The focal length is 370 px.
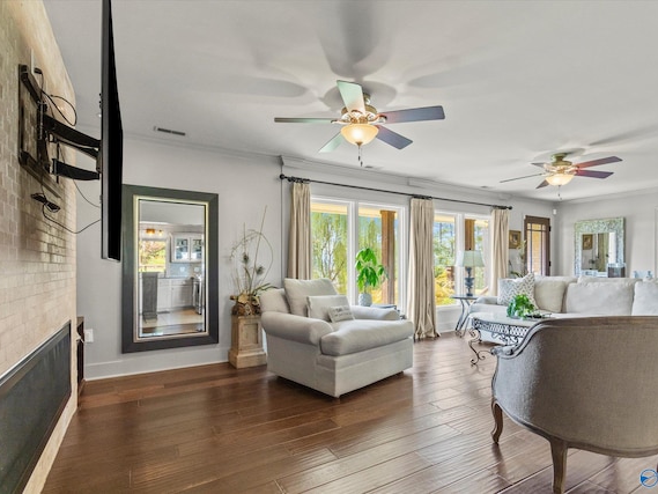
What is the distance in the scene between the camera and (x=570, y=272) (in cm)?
782

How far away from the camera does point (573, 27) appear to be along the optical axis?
205 cm

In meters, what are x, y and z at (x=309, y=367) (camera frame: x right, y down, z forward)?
(-0.17, 1.06, 3.33)

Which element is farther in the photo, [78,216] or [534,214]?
[534,214]

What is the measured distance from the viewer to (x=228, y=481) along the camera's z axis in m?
2.02

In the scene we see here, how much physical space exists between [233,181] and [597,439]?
13.2 feet

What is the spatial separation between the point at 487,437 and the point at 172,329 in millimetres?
3242

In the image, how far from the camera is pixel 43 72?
1980 millimetres

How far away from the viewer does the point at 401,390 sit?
11.1ft

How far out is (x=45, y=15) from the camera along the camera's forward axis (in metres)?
2.04

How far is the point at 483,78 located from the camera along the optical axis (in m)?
2.66

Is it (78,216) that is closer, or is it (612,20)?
(612,20)

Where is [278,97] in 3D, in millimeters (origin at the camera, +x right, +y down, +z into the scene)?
(-408, -1204, 3039)

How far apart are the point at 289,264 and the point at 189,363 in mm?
1593

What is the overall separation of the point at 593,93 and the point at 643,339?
2.12m

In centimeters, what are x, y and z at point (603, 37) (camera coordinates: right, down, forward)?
(159, -121, 213)

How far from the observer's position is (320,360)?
3.22 metres

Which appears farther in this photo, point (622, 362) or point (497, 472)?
point (497, 472)

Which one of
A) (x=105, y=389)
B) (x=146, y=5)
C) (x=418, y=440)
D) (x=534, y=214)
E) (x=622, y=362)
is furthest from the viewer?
(x=534, y=214)

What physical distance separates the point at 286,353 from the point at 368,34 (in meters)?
2.71

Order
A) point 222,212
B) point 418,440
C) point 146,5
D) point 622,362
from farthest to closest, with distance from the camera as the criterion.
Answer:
point 222,212, point 418,440, point 146,5, point 622,362

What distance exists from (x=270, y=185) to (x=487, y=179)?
357 centimetres

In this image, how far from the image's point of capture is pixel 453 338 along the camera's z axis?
5.75 meters
